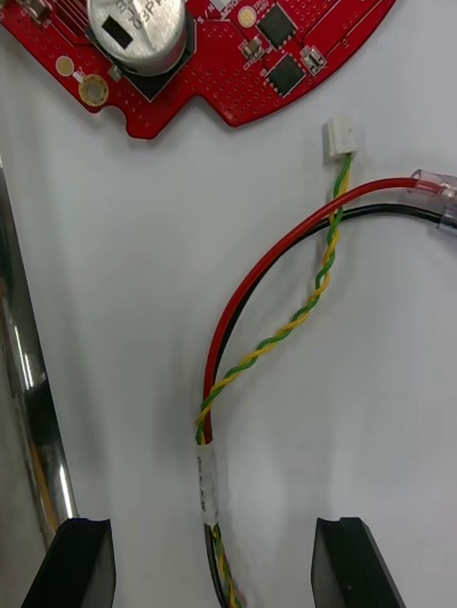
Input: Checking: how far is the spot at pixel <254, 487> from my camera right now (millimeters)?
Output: 116
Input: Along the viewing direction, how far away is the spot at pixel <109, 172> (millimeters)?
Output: 101
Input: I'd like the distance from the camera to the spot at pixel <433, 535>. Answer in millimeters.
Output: 117
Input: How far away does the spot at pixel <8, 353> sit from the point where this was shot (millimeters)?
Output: 105
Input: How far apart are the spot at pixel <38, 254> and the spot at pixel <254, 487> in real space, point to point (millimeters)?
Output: 80
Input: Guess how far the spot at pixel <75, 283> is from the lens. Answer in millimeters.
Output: 107
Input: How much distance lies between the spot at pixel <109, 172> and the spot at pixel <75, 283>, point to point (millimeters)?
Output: 27
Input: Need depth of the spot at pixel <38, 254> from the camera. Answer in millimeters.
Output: 106
